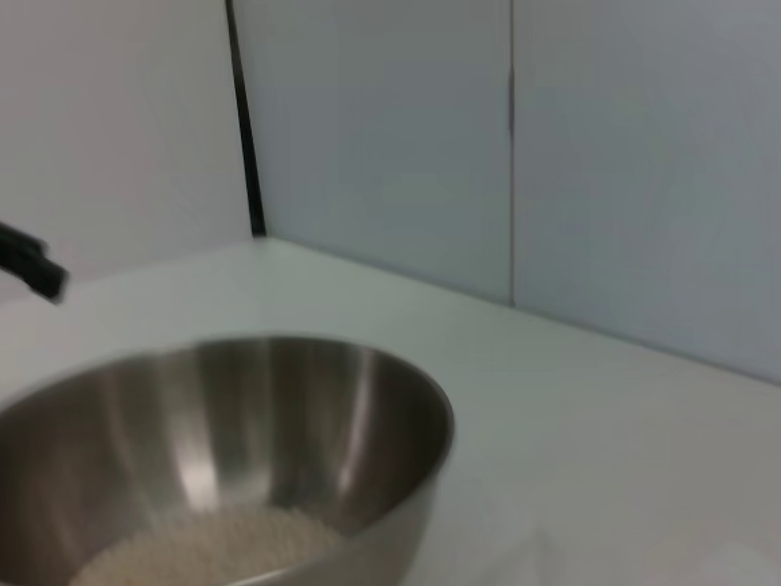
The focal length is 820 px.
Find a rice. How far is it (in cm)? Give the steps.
Pixel: (209, 548)
Edges: (71, 579), (331, 527)
Size in pixels = sqrt((331 - 71)^2 + (579 - 527)^2) = 265 px
True size ≈ 12.5 cm
Distance = focal length * true size / size in pixels = 820 * 12.5 / 265 = 38.7 cm
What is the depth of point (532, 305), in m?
0.712
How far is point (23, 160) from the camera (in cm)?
79.4
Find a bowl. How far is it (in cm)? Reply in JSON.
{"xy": [222, 408], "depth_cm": 46.0}
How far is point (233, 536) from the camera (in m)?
0.432
